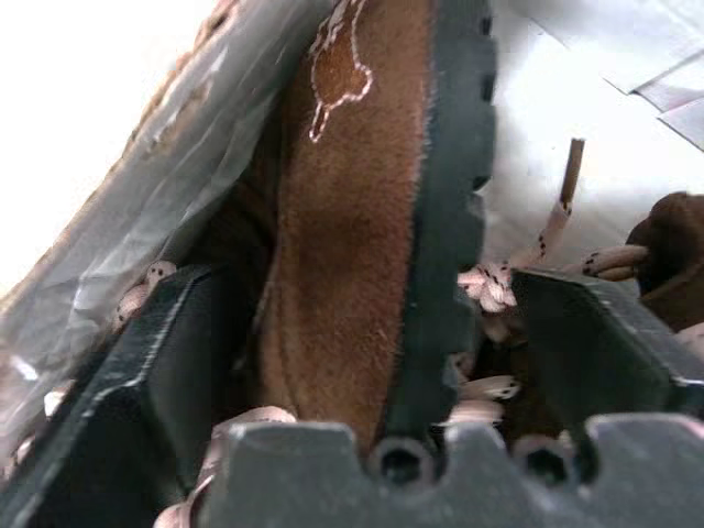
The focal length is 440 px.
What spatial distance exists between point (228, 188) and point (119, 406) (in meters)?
0.059

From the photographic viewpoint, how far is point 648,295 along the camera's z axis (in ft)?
0.319

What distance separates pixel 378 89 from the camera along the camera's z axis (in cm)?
7.4

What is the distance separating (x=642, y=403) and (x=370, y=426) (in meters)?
0.039

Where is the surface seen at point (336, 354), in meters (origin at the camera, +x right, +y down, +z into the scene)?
(-0.002, 0.015, 0.073)

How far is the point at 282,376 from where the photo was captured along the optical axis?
0.089 meters

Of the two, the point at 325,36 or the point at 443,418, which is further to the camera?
the point at 325,36

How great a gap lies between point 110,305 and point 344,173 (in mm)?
65

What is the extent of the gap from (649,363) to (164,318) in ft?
0.236

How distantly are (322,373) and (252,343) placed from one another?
0.090ft

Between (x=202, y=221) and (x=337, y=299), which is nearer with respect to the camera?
(x=337, y=299)

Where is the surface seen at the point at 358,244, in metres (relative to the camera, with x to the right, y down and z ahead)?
(0.002, -0.003, 0.069)

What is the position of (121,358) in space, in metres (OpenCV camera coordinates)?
(-0.032, 0.013, 0.061)

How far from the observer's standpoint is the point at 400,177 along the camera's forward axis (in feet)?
0.202

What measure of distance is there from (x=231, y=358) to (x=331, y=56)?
0.066 meters

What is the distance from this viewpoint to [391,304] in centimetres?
6.2

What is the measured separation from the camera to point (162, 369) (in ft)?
0.202

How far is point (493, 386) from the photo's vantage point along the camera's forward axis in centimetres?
10.3

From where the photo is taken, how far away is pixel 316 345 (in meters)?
0.079

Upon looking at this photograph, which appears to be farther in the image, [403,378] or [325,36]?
[325,36]

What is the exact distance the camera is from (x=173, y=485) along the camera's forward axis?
67 mm
